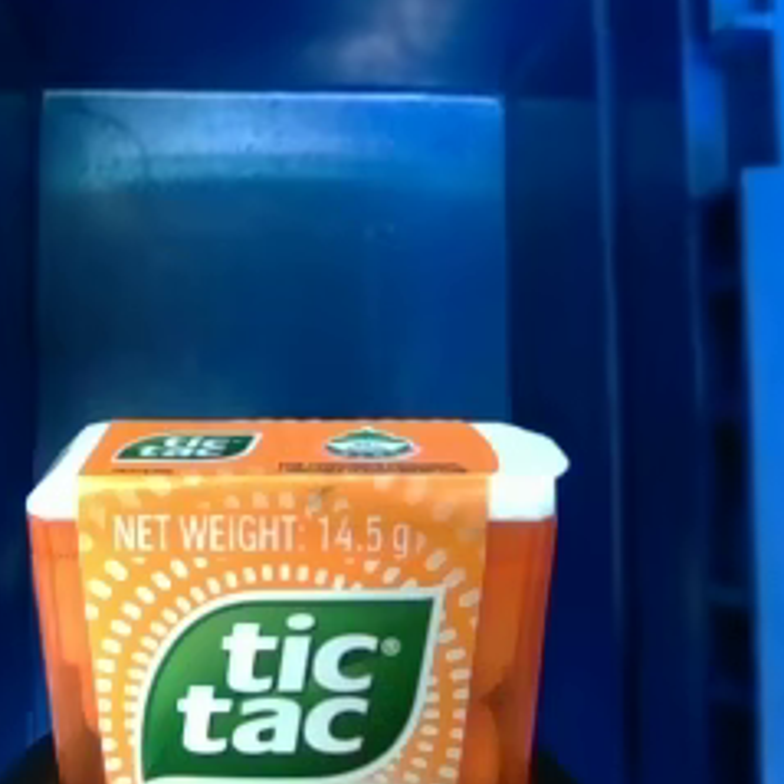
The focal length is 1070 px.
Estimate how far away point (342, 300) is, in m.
0.180
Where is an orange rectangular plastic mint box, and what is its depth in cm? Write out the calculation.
Pixel: (290, 569)
Opposite edges: (54, 710), (533, 710)
Apparent size = 533 − 54 = 479 px
True size ≈ 3.5 cm
Depth = focal length × true size ÷ apparent size = 1070 × 3.5 ÷ 479 = 7.8 cm
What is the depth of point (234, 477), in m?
0.073
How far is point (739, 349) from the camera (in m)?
0.105
